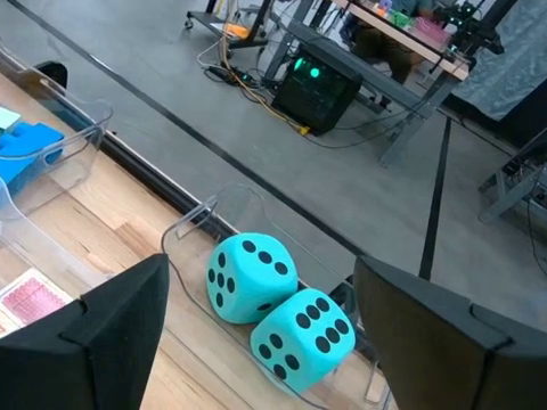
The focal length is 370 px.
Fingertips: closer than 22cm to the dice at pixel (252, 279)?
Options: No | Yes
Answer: No
